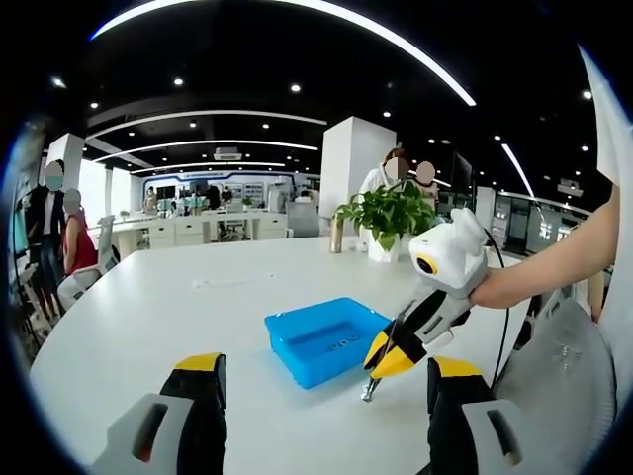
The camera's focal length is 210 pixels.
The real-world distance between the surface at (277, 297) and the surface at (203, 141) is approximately 481.7 cm.
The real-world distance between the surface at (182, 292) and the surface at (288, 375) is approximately 38.8 cm.
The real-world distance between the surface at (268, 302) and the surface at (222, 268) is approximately 29.9 cm.
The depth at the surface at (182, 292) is 44.4 cm.
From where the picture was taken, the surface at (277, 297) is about 48.8 cm away.
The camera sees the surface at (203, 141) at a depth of 346.5 cm.
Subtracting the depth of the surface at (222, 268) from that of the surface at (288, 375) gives -38.9 cm.
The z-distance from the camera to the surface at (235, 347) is 29.3 cm.
